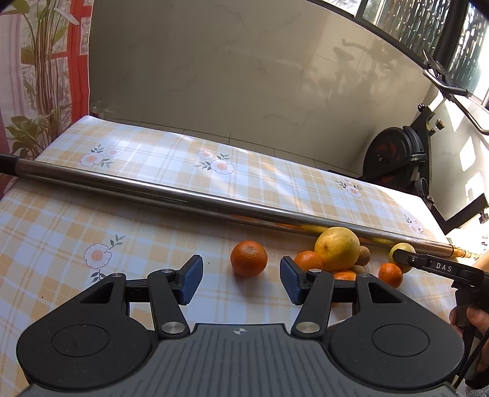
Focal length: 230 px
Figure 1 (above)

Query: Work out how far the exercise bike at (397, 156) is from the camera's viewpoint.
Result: 40.5 in.
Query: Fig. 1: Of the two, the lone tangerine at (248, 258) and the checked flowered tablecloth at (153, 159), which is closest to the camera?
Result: The lone tangerine.
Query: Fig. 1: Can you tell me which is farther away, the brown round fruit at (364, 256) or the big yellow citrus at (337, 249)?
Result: The brown round fruit.
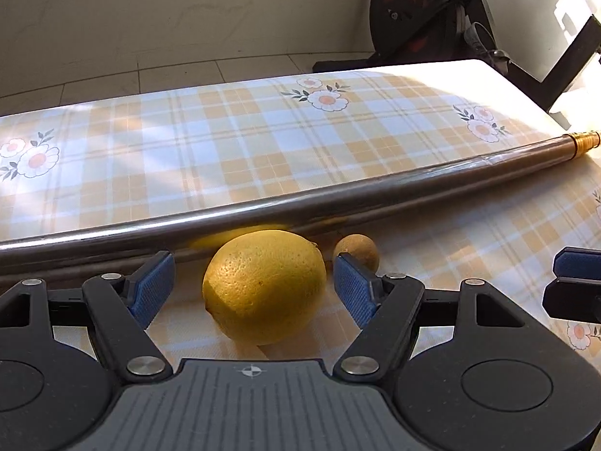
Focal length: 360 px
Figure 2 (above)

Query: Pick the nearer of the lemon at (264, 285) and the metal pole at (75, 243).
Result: The lemon.
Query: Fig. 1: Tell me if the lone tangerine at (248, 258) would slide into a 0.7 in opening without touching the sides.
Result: No.
